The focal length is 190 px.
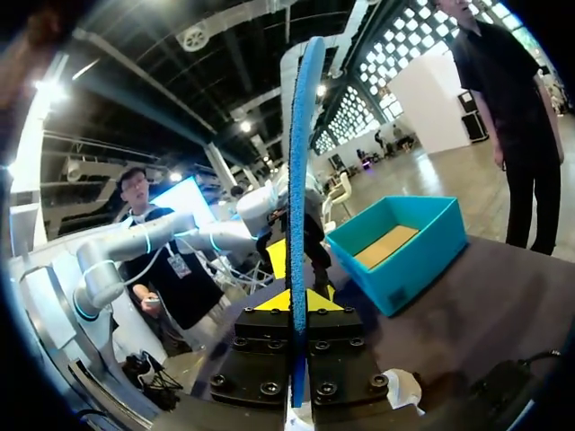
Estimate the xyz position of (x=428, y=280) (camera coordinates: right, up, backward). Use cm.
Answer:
(29.8, -13.9, -35.1)

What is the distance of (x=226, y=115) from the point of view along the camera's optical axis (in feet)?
19.291

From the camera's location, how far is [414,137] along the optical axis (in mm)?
5449

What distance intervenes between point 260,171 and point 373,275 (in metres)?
8.085

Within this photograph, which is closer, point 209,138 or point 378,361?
point 378,361

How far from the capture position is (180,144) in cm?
543.4

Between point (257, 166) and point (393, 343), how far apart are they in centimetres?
825.8

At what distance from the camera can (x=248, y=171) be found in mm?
7781

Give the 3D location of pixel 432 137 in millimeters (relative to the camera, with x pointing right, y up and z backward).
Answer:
(4040, 2534, -4323)

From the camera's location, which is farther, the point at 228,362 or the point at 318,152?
the point at 318,152

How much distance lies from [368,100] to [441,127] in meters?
3.477

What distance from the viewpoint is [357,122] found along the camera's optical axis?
23.304 ft

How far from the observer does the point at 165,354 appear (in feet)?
6.098

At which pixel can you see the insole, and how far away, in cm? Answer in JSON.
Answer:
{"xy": [298, 171], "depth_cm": 7.6}

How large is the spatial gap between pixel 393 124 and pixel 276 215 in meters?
7.795

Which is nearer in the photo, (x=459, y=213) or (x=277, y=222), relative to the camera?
(x=277, y=222)

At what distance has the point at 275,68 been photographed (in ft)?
15.113

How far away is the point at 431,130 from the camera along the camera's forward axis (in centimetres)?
420.2
